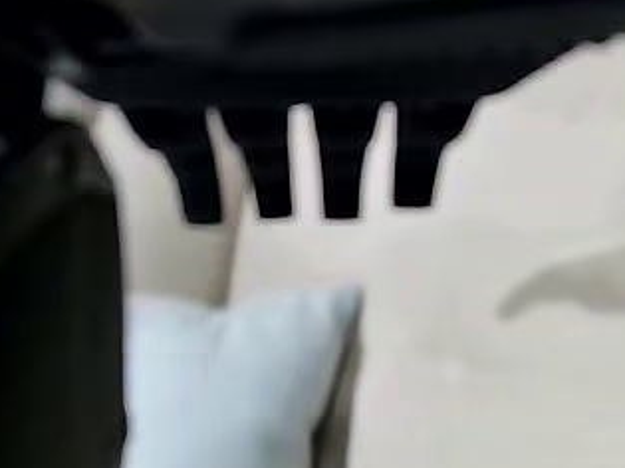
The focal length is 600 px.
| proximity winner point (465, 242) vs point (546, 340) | point (546, 340) |
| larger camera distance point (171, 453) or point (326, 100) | point (171, 453) |
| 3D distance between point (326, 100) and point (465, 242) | 0.297m |
